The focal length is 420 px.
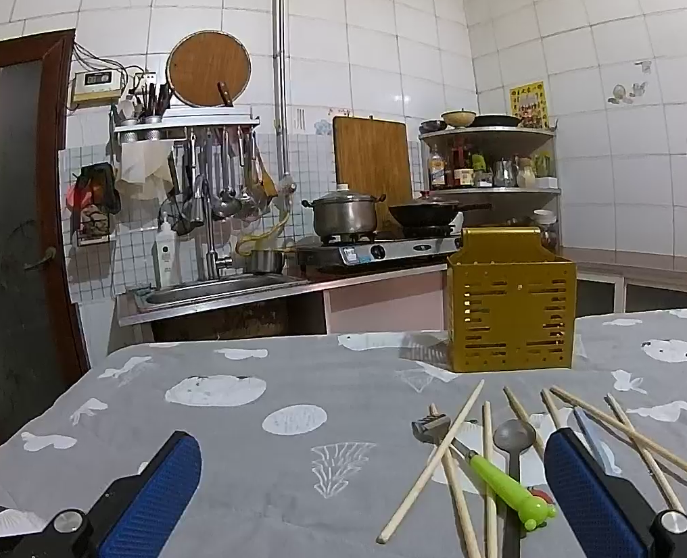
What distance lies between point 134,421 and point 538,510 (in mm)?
368

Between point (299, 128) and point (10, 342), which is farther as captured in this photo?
point (299, 128)

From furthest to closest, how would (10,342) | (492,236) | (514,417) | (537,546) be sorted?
(10,342), (492,236), (514,417), (537,546)

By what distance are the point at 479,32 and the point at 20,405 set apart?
314.6 cm

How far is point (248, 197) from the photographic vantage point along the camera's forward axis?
63.69 inches

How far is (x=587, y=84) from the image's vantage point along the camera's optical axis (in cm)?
174.0

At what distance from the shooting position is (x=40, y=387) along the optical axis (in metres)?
1.30

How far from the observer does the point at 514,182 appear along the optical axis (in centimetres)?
200.3

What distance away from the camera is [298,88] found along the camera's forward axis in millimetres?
1777

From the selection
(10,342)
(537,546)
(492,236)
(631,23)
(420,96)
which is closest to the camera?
(537,546)

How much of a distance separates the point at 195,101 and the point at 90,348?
1060 millimetres

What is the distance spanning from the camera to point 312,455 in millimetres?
309

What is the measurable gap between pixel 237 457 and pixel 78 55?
5.651 feet

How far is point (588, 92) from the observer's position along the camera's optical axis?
1748 millimetres

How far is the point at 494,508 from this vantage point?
0.22m

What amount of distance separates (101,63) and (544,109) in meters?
2.18

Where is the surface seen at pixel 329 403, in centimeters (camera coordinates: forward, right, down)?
(40.6, -1.5, 12.4)

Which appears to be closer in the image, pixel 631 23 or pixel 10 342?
pixel 10 342

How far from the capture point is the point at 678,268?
113.4 centimetres

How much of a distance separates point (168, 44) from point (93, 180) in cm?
65.9

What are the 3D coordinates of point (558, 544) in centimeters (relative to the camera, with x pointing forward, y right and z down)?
(17.7, 12.1, 14.8)

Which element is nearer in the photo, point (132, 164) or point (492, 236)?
point (492, 236)

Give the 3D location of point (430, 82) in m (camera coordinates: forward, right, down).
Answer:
(2.183, 0.478, -1.138)
